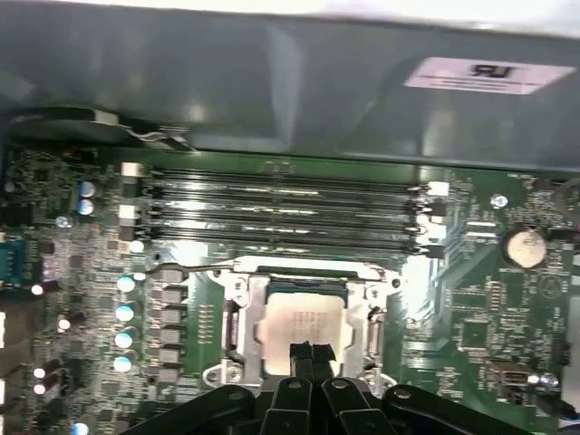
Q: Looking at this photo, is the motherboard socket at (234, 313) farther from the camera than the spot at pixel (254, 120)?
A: yes
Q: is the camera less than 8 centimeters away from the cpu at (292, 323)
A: no
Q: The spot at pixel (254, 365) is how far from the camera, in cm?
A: 18.6 centimeters
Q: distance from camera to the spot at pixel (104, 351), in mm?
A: 191 millimeters
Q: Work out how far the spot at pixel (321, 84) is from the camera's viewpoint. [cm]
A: 9.2 centimeters
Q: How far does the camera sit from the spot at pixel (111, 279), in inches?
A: 7.5 inches
